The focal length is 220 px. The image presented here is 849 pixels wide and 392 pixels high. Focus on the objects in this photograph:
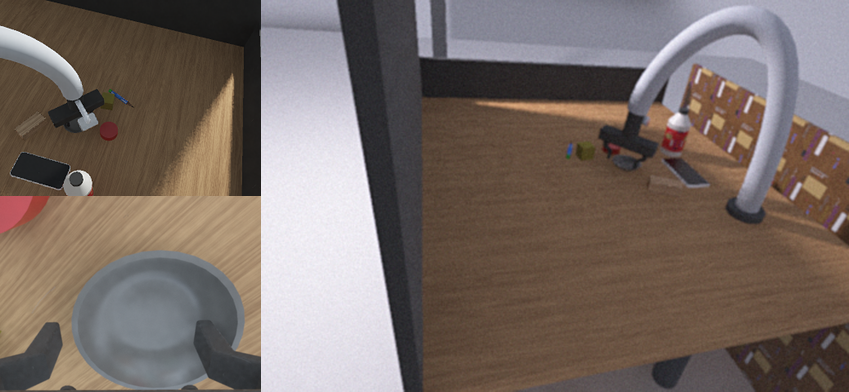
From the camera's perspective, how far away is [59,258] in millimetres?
113

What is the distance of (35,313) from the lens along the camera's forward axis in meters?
0.129

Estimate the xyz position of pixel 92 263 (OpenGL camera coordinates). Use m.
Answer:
(-0.019, 0.016, -0.114)

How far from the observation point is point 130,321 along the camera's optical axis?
0.409 ft

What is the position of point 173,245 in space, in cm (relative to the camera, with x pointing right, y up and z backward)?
(2.1, 2.3, -10.9)

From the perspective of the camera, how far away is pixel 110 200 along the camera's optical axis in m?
0.100

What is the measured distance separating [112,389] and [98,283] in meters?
0.090

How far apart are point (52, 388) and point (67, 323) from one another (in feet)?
0.193

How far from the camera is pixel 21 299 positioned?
0.125 metres

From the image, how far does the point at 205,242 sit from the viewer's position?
0.108 meters

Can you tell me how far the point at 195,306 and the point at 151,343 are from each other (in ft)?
0.111

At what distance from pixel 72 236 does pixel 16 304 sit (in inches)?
2.10

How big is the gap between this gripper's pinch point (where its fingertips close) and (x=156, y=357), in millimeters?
28

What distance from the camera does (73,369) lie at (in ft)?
0.486

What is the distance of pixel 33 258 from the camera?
11.3 cm

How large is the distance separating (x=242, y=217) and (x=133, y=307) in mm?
66

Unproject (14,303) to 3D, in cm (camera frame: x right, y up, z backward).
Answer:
(-6.6, -0.6, -12.6)

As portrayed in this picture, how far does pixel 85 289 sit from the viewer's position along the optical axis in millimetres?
98

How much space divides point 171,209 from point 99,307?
0.058 meters
